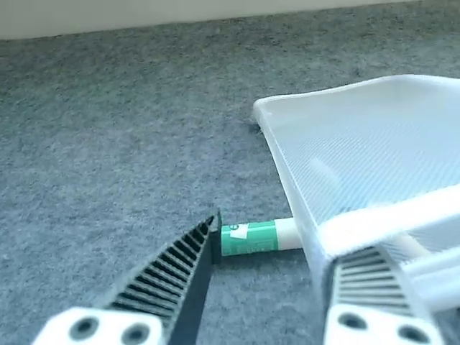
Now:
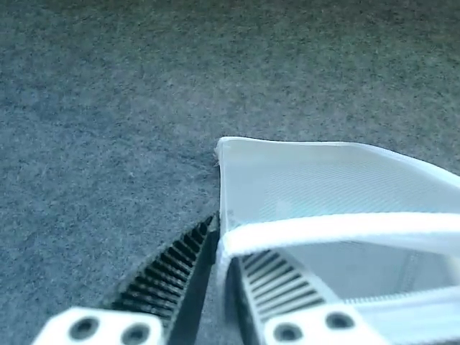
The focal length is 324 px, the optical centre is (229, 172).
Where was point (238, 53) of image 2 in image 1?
[126, 103]
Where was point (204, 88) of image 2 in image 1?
[92, 142]
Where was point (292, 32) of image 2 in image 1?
[178, 74]
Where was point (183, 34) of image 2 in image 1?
[66, 100]
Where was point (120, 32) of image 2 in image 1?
out of view
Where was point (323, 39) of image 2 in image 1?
[209, 72]
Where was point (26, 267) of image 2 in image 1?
out of view
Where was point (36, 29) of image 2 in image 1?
out of view
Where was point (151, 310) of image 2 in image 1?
on the gripper
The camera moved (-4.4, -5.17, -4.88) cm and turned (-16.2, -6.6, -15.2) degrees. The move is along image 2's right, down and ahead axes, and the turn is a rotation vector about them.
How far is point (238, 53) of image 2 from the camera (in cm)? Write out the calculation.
Match in image 1: (126, 103)
Lens distortion: small
Corrected for the turn = (126, 103) rotated by (16.2, 6.6, 15.2) degrees = (192, -21)
Parallax in y = -21 − 53 = -74 px
Pixels from centre = -21 − 172 = -193 px
Depth = (focal length × move down − pixels from centre × move ahead) / parallax = (324 × (-5.17) − (-193) × (-4.88)) / (-74) = (-1675.08 − 941.84) / (-74) = -2616.92 / (-74) = 35.4 cm
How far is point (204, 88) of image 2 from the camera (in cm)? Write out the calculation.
Match in image 1: (92, 142)
Lens distortion: small
Corrected for the turn = (92, 142) rotated by (16.2, 6.6, 15.2) degrees = (150, 16)
Parallax in y = 16 − 88 = -72 px
Pixels from centre = 16 − 172 = -156 px
Depth = (focal length × move down − pixels from centre × move ahead) / parallax = (324 × (-5.17) − (-156) × (-4.88)) / (-72) = (-1675.08 − 761.28) / (-72) = -2436.36 / (-72) = 33.8 cm
